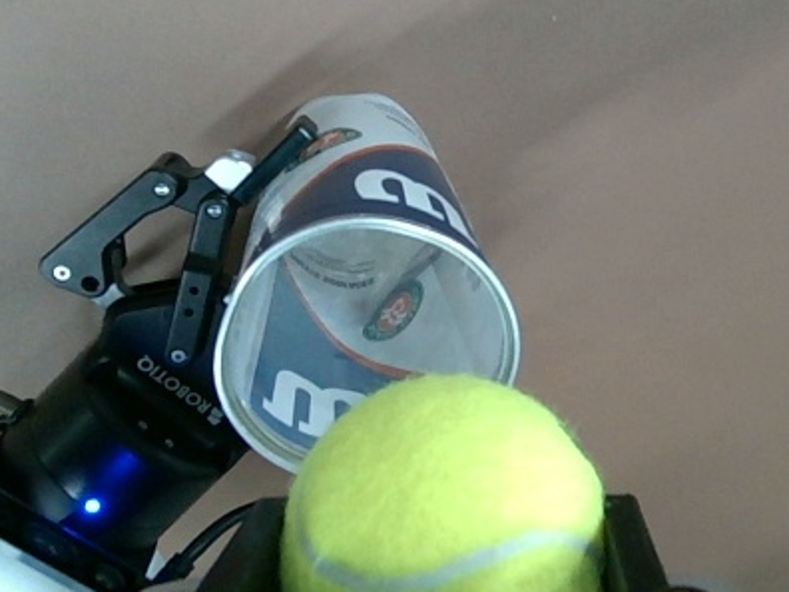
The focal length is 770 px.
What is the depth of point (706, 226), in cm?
45.1
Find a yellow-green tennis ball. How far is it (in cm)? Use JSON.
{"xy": [441, 547], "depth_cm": 12.7}
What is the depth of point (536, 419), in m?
0.15
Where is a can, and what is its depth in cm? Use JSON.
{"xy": [303, 351], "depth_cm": 25.4}
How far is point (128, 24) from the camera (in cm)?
33.8
